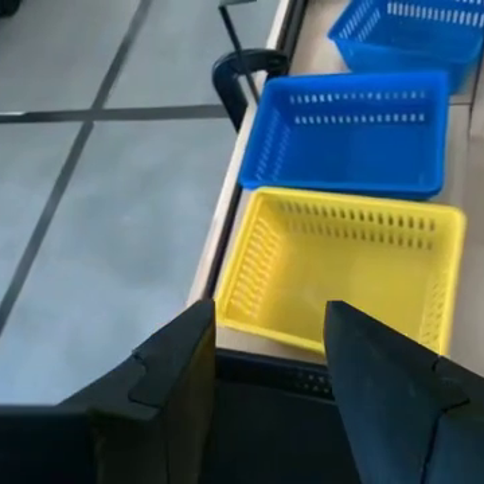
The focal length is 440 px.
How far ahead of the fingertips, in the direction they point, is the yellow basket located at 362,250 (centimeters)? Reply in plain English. The yellow basket located at 362,250 lies ahead of the gripper tips, along the gripper axis, by 24.3cm.
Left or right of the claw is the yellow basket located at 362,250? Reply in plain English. In the photo, the yellow basket located at 362,250 is found to the right of the gripper.
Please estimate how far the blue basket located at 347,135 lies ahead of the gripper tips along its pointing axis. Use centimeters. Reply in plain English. The blue basket located at 347,135 lies ahead of the gripper tips, along the gripper axis, by 32.1cm.
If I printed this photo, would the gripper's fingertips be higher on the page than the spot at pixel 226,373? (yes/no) Yes.
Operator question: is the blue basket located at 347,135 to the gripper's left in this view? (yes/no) No
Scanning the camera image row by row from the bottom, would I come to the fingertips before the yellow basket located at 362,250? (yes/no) Yes.
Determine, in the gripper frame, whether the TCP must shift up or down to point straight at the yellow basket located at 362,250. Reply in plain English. To aim directly at the yellow basket located at 362,250, the end effector must shift, in its own frame, down.
